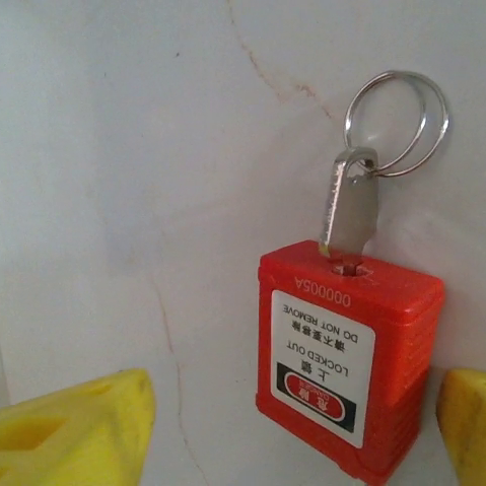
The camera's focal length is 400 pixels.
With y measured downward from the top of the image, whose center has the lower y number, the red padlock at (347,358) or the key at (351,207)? the key
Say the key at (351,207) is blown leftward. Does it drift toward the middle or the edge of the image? the middle
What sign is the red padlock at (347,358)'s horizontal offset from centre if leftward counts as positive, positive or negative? negative
